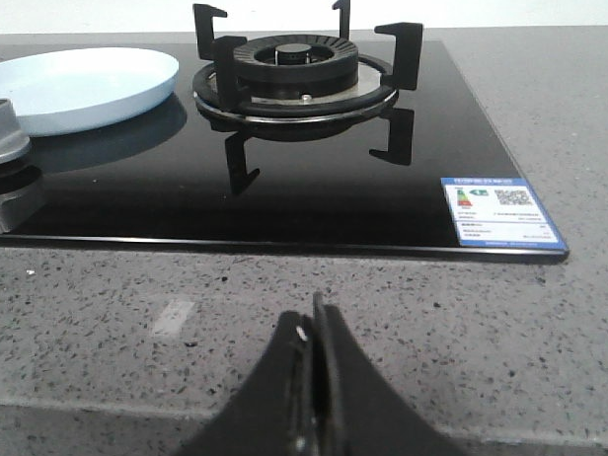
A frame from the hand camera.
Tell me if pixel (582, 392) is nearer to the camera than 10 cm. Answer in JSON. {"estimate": false}
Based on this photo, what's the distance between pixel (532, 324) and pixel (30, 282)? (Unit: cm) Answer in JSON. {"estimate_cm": 21.3}
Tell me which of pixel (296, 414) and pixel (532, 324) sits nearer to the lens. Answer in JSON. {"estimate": "pixel (296, 414)"}
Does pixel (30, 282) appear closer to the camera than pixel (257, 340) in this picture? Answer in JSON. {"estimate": false}
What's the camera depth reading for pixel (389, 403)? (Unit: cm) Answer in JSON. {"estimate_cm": 7.5}
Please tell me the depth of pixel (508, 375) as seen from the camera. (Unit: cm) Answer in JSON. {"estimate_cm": 17.1}
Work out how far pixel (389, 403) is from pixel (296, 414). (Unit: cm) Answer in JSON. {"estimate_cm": 1.4}
